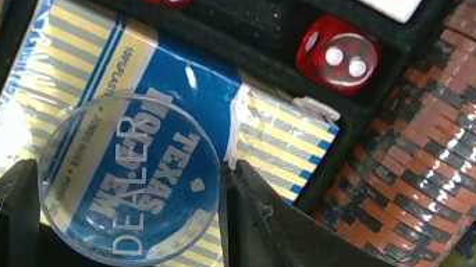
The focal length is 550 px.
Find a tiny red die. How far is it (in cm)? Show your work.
Position in the image: (337, 56)
Opposite edges: (304, 37), (371, 73)
Span in pixels = √((371 - 304)² + (73 - 37)²) = 76 px
Physical span ≈ 2.1 cm
Depth = focal length · physical span / span in pixels = 550 · 2.1 / 76 = 15.2 cm
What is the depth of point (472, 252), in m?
0.164
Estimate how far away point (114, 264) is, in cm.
15.9
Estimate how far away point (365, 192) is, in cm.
15.3
